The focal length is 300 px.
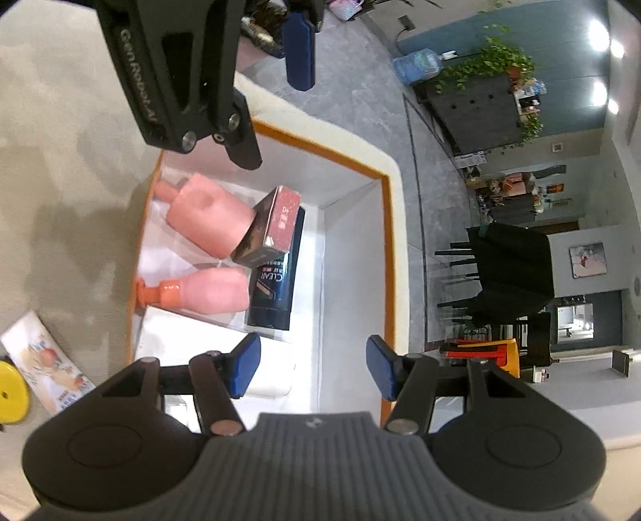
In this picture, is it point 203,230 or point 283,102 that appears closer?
point 203,230

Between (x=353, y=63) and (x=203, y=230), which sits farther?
(x=353, y=63)

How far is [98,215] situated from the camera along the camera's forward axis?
21.5 cm

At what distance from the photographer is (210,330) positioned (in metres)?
0.244

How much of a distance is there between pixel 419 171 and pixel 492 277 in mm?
943

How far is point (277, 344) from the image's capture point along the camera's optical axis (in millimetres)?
297

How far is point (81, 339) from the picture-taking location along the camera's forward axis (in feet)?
0.627

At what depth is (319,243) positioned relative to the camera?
14.38 inches

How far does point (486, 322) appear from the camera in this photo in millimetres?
1769

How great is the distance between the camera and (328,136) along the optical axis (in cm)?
42.9

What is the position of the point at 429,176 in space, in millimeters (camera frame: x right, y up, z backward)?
(921, 785, -2237)

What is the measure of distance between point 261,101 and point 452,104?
2723 mm

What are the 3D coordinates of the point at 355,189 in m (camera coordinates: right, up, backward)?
(0.043, 0.093, -0.328)

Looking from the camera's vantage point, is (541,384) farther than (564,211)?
No

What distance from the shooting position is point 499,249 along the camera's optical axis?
1693 mm

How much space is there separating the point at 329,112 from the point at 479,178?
3.232m

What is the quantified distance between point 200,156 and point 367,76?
6.206 ft
